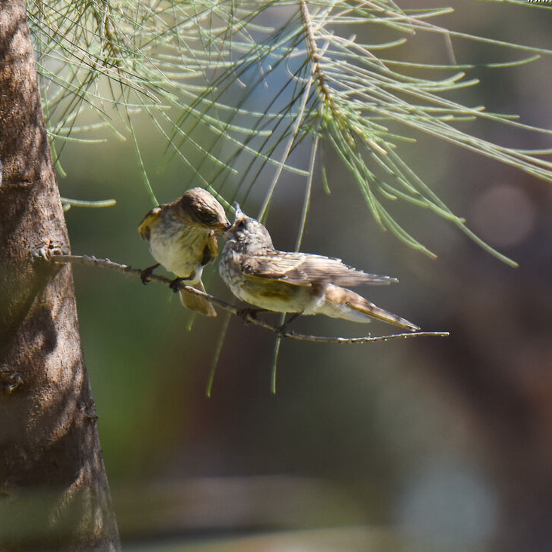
**Question:** The twig near [219, 302]: how long? Reply in plain English.
**Answer:** Roughly 230 mm at its longest.

**Question:** The juvenile bird near [295, 278]: how wide? Reply in plain English.
**Answer:** 51 mm wide.

**Question:** I want to know how far the twig near [219, 302] is from the camera. Reply in plain English.
**Answer:** 547 mm or so.

